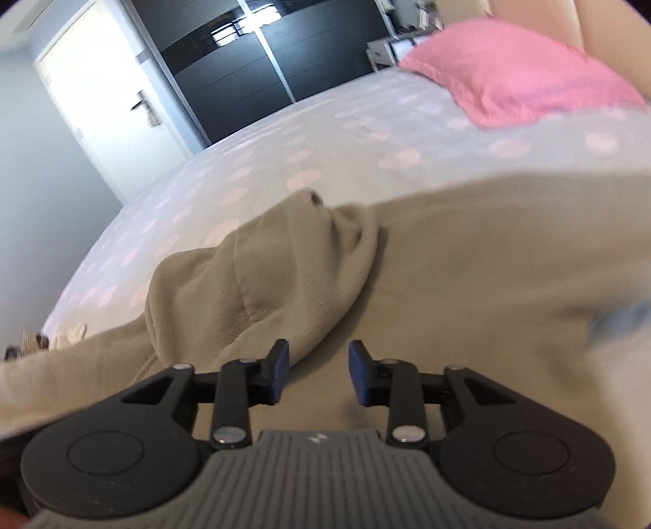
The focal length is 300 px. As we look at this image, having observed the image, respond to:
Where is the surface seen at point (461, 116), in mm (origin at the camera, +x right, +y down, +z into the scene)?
(291, -329, 521)

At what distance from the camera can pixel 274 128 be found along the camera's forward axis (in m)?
1.010

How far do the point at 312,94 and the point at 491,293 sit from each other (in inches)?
90.18

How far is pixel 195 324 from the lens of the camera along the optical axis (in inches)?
11.65

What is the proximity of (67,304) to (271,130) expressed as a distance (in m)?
0.937

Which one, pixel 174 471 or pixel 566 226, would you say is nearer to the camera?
pixel 174 471

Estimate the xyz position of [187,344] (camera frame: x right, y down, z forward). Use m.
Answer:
(-0.136, 0.070, 0.291)

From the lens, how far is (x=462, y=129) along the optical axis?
0.474 metres

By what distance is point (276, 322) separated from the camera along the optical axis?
26.1 cm

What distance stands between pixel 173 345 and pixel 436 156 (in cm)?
45.2

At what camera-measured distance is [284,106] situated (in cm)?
208.3

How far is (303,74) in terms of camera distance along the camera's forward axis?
1.921 metres

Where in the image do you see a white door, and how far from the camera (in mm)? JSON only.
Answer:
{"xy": [110, 110], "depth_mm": 1809}

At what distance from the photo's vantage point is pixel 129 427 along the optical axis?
5.2cm

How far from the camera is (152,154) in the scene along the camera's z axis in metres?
2.141

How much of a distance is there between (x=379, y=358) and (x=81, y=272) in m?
1.208

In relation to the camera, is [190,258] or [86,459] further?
[190,258]

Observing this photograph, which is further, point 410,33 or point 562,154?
point 410,33
